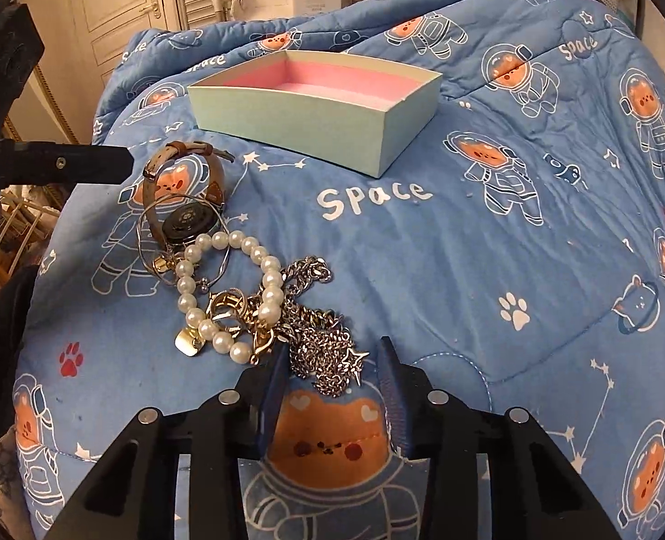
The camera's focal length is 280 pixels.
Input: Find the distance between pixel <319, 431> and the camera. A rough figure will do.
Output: 10 cm
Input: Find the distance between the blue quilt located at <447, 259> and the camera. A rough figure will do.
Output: 14 cm
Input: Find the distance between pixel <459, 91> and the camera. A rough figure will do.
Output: 27 cm
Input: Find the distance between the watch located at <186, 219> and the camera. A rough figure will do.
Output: 15 cm
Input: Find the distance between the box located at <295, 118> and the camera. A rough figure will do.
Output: 17 cm
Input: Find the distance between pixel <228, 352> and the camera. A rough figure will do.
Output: 11 cm
